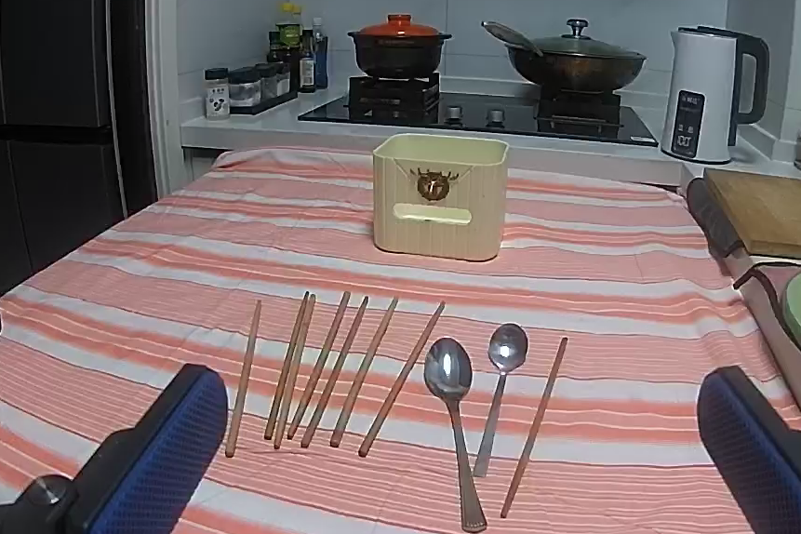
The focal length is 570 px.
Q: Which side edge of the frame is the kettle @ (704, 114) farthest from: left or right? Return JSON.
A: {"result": "left"}
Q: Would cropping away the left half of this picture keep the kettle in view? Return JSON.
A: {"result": "yes"}
